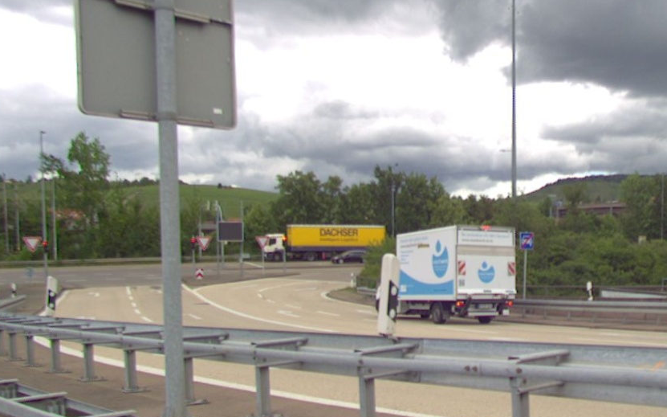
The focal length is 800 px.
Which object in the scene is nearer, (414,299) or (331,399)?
(331,399)

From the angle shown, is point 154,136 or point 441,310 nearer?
point 154,136

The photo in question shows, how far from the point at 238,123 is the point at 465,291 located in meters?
17.4

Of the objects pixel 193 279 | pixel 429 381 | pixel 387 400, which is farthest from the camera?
pixel 193 279

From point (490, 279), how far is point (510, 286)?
771mm

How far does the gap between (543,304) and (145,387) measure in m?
18.9

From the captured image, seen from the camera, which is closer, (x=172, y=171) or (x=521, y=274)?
(x=172, y=171)

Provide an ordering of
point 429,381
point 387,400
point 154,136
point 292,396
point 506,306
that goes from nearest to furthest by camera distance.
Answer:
point 429,381 < point 154,136 < point 387,400 < point 292,396 < point 506,306

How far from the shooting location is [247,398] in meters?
7.85

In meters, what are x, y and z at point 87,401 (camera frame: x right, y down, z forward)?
(-2.28, 1.79, 7.86)

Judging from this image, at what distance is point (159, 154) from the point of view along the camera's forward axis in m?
6.17

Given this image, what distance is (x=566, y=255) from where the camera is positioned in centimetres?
7136

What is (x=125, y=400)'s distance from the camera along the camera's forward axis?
25.8ft

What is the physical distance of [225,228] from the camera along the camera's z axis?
69.8 meters

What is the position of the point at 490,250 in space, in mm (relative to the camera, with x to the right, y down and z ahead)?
(4726, 1210, 23677)

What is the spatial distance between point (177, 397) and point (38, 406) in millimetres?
1316

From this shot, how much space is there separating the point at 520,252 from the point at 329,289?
37434 millimetres

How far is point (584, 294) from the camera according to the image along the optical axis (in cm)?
6721

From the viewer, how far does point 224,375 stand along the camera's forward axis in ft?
35.4

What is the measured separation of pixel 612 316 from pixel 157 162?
21.1 m

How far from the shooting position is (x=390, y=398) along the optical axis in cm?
802

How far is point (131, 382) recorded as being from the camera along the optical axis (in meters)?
9.53

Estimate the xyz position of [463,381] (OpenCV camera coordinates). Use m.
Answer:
(0.84, 1.08, 5.03)
